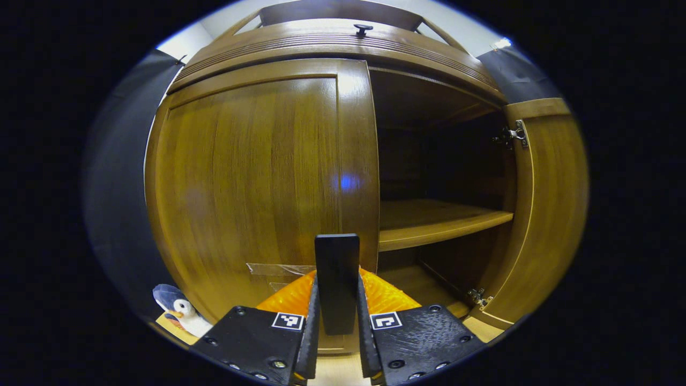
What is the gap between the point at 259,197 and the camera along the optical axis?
0.129 metres

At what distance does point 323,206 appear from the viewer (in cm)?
13.7

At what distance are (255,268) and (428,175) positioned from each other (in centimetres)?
47.7

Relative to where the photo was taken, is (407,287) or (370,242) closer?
(370,242)

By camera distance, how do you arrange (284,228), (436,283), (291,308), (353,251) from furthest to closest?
1. (436,283)
2. (284,228)
3. (353,251)
4. (291,308)

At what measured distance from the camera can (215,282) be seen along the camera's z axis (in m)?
0.131

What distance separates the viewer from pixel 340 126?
0.422 feet

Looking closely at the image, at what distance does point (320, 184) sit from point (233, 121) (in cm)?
10.3

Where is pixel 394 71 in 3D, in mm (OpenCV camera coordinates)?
(58, -155, 135)

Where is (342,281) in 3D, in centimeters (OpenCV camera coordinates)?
(0.0, 7.2, 11.2)

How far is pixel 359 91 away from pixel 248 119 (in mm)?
101

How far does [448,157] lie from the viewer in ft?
1.149

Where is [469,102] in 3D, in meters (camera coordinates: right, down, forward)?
(0.203, -0.169, 0.176)

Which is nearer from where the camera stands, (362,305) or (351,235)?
(362,305)

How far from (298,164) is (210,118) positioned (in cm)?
10.7

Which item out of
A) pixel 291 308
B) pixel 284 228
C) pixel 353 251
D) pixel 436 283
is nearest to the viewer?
pixel 291 308

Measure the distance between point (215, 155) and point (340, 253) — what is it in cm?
13.9

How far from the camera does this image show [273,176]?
129 mm

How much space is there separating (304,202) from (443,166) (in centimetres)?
38.4

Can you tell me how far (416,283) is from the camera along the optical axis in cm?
40.0

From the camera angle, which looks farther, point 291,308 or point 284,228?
point 284,228

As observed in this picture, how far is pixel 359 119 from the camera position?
5.09 inches

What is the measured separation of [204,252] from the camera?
0.126 meters
